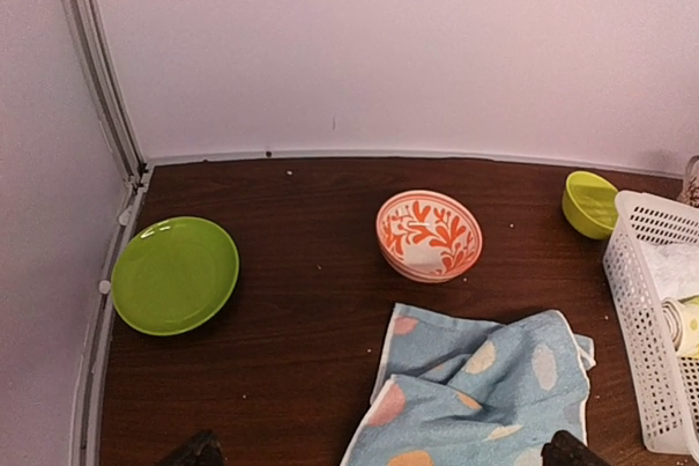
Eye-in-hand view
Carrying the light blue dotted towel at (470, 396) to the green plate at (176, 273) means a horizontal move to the left in the frame.
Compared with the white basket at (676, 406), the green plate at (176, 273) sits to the left in the photo.
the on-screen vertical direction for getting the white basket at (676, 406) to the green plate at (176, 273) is up
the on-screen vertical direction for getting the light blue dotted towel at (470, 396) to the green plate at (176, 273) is up
